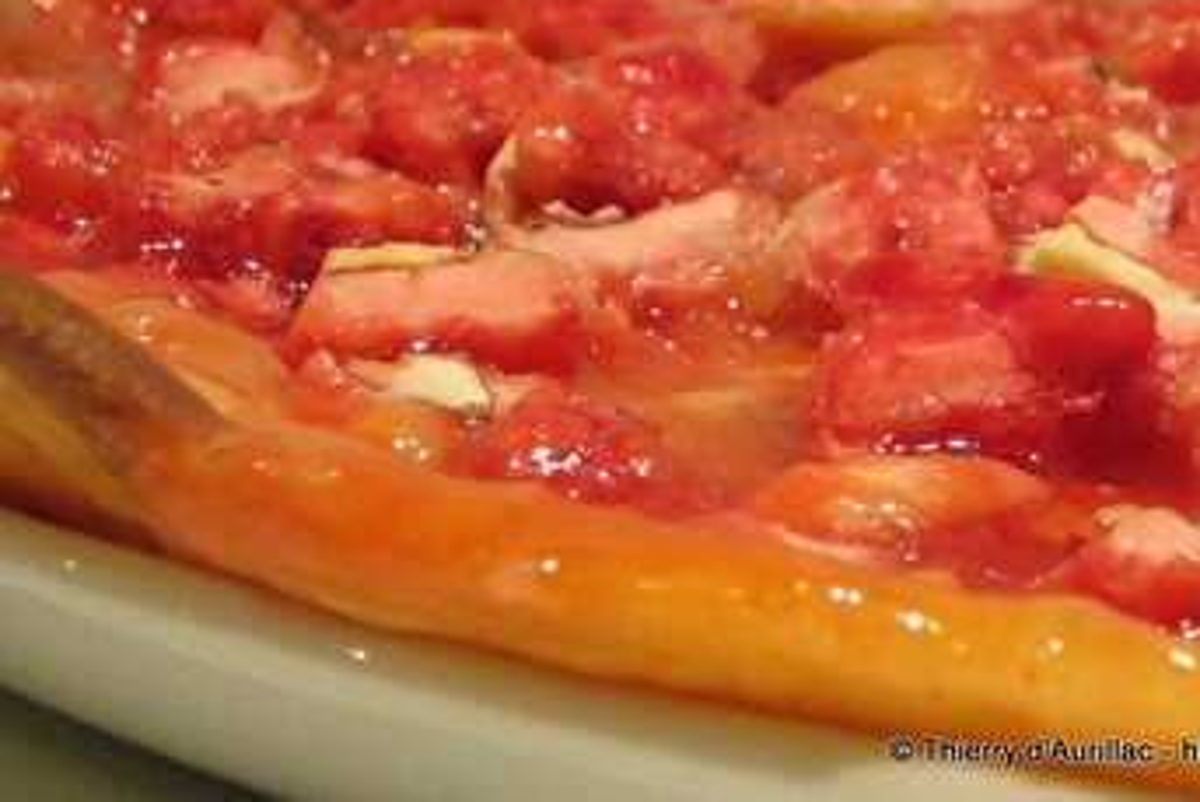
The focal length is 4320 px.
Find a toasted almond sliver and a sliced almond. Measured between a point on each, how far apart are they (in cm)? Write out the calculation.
Toasted almond sliver: pixel (1110, 267), depth ≈ 35.0 cm
Sliced almond: pixel (390, 257), depth ≈ 35.6 cm
Offset in the image plane ≈ 5.9 cm
Depth offset = 35.6 - 35.0 = 0.6 cm
Straight-line distance = √(offset in the image plane² + depth offset²) = √(5.9² + 0.6²) = 5.9 cm
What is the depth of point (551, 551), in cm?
30.6
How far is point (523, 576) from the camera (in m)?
0.305
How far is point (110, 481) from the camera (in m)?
0.322
